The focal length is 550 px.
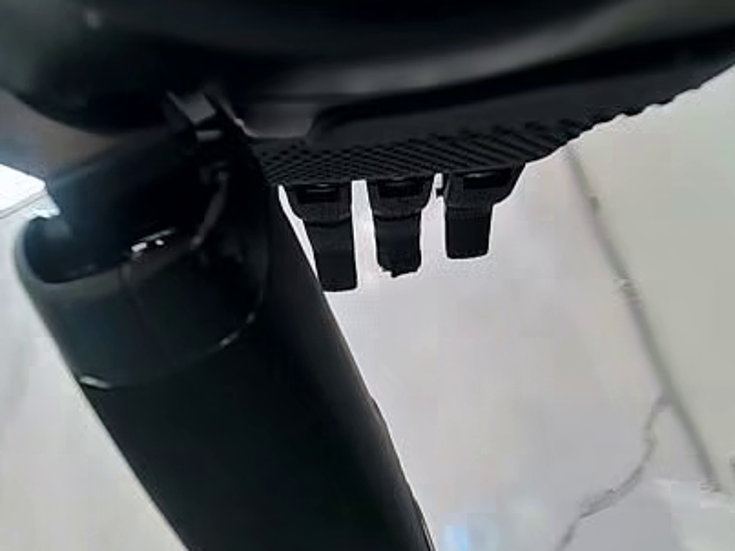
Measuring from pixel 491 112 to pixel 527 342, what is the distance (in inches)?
22.07

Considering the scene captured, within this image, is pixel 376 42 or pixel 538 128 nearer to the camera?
pixel 376 42

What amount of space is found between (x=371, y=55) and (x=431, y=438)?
582 mm

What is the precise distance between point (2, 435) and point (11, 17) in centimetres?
91.4

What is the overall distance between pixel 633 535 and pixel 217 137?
1.935ft

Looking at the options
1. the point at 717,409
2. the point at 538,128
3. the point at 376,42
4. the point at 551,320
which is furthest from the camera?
the point at 551,320

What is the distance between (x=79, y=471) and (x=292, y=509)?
781 millimetres

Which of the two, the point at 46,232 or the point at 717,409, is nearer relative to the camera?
the point at 46,232

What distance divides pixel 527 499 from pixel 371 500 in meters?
0.544

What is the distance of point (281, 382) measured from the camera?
2.40 inches

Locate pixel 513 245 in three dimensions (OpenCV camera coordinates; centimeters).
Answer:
(15.8, -3.1, 62.7)

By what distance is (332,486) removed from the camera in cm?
6.6

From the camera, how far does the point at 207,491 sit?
0.202ft

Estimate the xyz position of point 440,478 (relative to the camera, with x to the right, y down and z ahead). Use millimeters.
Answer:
(78, 219, 581)

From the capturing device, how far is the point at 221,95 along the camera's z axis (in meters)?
0.054

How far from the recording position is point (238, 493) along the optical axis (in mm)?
62

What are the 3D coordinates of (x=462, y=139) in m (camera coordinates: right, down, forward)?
(0.012, -0.017, 0.075)

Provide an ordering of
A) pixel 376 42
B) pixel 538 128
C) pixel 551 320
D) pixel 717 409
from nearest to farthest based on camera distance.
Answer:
pixel 376 42, pixel 538 128, pixel 717 409, pixel 551 320

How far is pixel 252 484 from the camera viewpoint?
62mm

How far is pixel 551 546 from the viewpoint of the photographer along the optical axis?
533 mm

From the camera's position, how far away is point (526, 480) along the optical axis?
1.827ft

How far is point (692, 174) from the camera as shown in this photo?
14.92 inches
